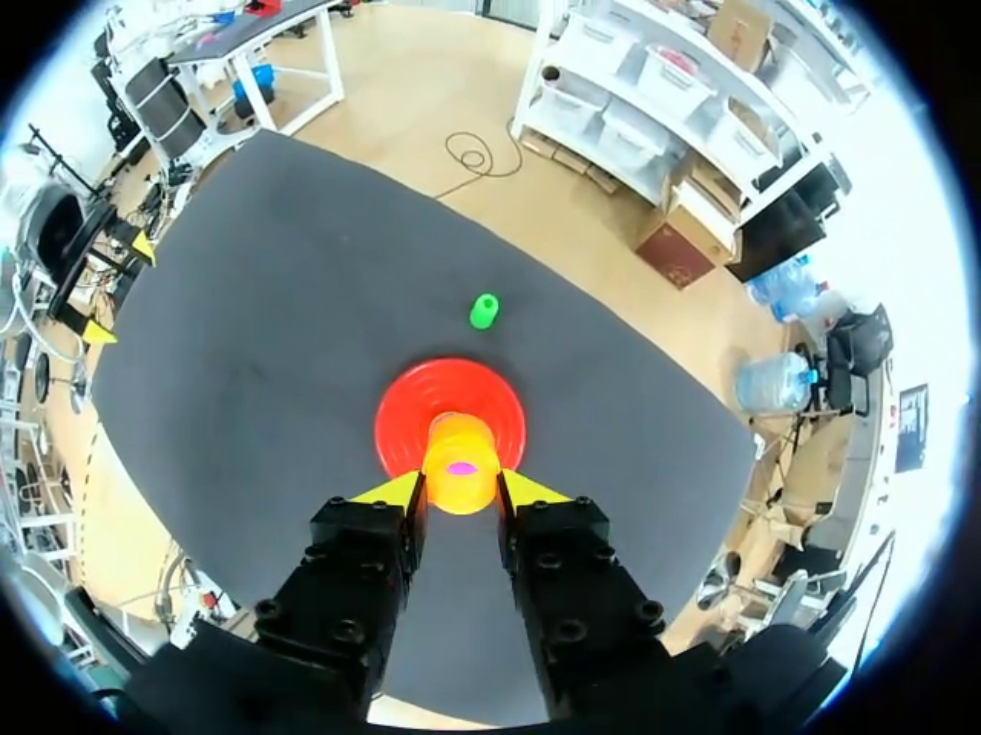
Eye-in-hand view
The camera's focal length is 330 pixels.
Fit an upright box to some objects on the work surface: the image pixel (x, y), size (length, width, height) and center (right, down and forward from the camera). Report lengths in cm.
- green cylinder: [485, 310], [2.9, 2.7, 5.3], [-1.0, -6.4, 37.6] cm

